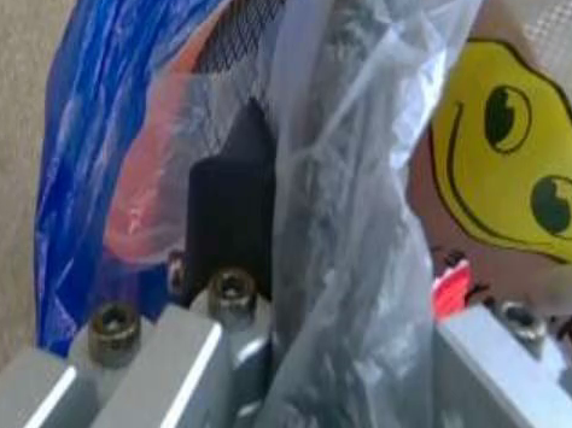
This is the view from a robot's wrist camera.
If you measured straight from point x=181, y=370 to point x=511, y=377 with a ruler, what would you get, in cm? 4.6 cm or so.
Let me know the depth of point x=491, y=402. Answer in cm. Close to 8.6 cm.
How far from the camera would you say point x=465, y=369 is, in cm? It's 9.0 cm away.
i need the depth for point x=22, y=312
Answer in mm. Close to 397 mm.
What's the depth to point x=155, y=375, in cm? That's 8.3 cm.
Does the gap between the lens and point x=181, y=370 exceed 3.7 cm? Yes
